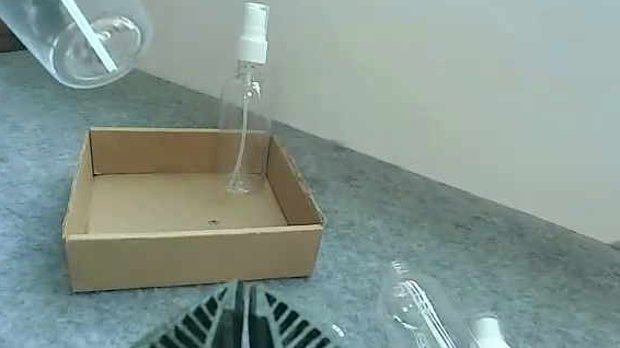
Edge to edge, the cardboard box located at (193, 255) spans 15.6cm.
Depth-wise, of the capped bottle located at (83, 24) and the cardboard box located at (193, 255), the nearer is the capped bottle.
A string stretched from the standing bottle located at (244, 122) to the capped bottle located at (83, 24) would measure 22.5cm.
